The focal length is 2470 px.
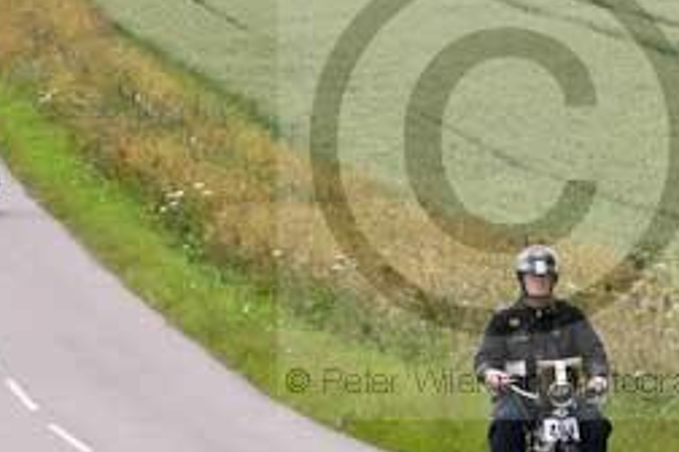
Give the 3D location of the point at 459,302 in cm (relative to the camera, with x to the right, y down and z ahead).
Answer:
(146, 94, 3006)

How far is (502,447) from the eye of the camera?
16526mm

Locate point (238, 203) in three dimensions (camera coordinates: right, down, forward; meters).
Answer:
(-1.65, -0.38, 40.72)

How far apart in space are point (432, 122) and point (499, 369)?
109 feet

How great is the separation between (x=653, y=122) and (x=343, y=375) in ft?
63.6

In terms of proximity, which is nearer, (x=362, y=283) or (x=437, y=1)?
(x=362, y=283)

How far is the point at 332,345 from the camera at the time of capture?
98.4 feet

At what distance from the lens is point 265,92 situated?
55435mm

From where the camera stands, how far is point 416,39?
63351 millimetres

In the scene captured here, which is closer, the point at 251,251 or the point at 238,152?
the point at 251,251

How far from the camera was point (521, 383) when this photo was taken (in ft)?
53.8

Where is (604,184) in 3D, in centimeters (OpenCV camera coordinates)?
(431, -68, 4001)

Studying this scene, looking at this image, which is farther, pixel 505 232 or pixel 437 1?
pixel 437 1

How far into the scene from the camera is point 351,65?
5910 cm

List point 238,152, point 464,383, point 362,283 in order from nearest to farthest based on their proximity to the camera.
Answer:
point 464,383 < point 362,283 < point 238,152

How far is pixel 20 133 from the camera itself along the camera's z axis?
56.0 meters

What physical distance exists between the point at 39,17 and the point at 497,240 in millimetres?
38976

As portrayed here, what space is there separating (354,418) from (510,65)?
31.8m

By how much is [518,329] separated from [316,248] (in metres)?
19.2

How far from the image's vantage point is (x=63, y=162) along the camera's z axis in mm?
51621

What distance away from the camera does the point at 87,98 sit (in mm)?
56416

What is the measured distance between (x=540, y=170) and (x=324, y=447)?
18969mm

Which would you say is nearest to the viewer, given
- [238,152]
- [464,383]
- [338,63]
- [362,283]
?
[464,383]
